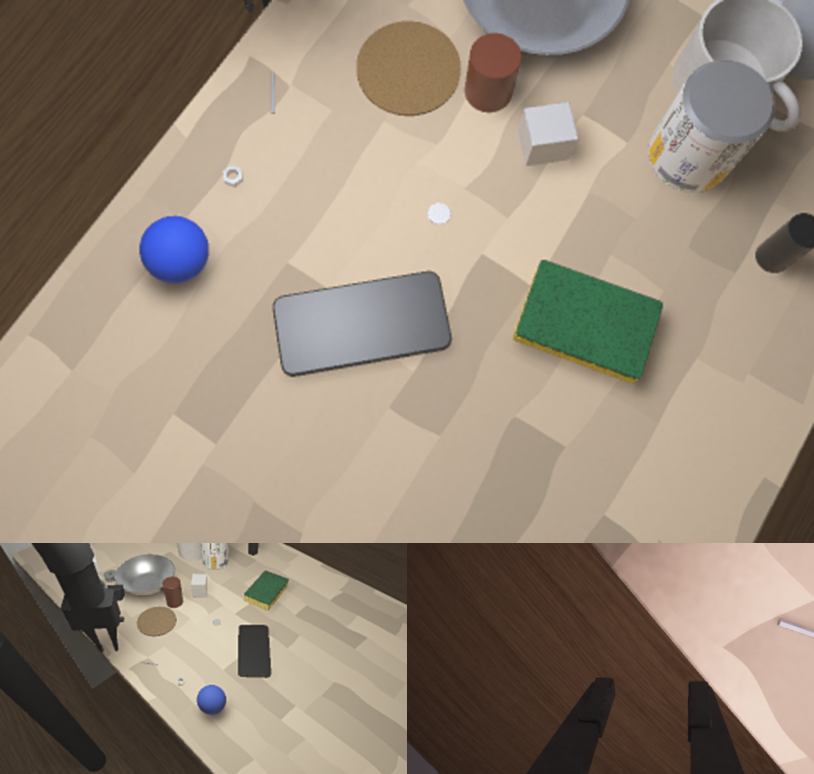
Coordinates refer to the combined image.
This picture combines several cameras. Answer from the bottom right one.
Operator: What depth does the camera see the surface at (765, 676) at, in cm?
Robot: 14.6 centimeters
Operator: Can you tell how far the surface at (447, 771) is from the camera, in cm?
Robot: 185.8 centimeters
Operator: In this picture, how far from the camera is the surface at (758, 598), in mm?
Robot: 128 millimeters
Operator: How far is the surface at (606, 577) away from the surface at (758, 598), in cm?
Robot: 85.5 centimeters
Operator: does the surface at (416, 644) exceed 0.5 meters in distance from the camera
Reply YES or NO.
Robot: YES
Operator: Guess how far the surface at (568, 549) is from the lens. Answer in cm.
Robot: 93.7 centimeters
